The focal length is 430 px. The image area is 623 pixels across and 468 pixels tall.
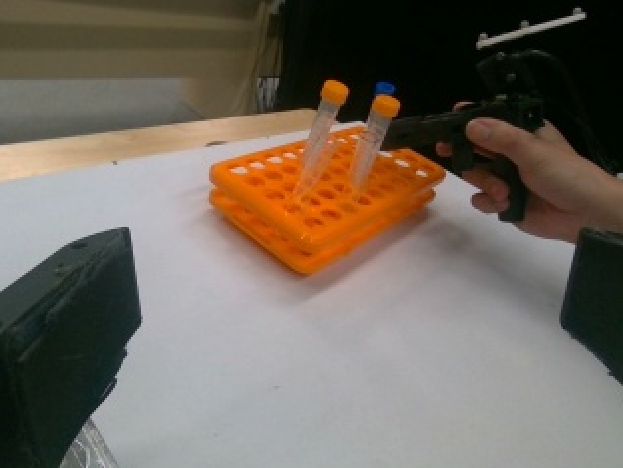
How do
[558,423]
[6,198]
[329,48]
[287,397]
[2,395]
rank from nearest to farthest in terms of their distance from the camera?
[2,395]
[287,397]
[558,423]
[6,198]
[329,48]

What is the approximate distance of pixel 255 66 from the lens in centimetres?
184.5

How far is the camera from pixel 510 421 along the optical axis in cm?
28.7

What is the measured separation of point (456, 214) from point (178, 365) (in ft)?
1.198

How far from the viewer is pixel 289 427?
0.246 metres

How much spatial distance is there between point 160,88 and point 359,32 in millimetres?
1328

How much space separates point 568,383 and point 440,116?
23.8cm

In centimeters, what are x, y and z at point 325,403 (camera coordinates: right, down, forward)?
(0.8, 10.4, 26.4)

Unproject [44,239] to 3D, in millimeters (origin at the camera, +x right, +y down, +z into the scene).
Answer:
(-198, 5, 316)

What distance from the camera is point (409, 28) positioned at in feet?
4.113

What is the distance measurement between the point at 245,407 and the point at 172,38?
163.3 cm

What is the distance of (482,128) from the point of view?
35.4cm

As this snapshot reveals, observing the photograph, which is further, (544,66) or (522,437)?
(544,66)

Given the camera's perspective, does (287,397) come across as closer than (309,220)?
Yes

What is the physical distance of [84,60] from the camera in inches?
56.27

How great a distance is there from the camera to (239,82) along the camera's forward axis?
1.895m

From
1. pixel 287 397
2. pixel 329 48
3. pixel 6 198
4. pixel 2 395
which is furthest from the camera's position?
pixel 329 48

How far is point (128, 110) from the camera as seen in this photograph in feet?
6.580

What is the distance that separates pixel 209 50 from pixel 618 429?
175.9 cm

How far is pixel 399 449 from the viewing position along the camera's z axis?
0.251 metres

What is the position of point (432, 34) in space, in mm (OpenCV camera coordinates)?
(336, -552, 1201)

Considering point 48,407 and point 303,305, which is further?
point 303,305

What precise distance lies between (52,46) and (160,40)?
0.361 meters
